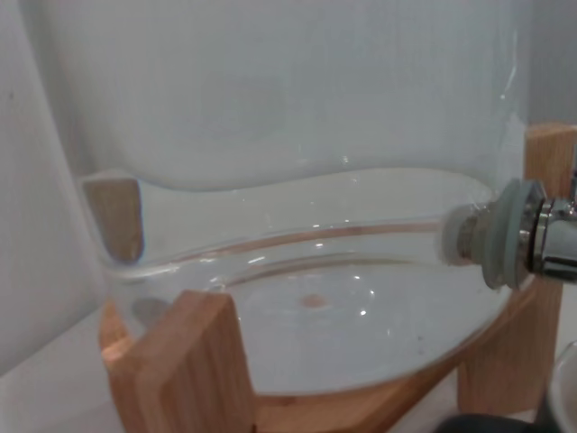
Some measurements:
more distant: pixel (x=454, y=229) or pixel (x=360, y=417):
pixel (x=454, y=229)
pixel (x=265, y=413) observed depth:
149 millimeters
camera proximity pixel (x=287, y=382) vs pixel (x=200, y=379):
pixel (x=200, y=379)
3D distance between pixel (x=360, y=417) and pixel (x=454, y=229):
62 millimeters
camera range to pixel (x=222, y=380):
129 millimeters
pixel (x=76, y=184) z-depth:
382 millimeters
